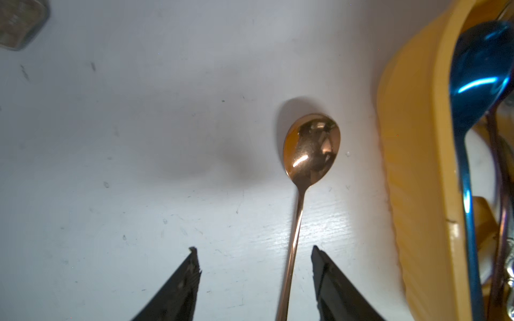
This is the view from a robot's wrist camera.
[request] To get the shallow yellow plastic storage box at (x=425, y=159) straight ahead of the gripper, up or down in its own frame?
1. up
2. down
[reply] 1
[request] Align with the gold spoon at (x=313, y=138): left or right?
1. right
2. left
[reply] 1
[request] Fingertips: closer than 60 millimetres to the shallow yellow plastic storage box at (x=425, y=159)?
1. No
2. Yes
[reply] 1
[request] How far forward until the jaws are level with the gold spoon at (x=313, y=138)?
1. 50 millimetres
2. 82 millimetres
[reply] 1
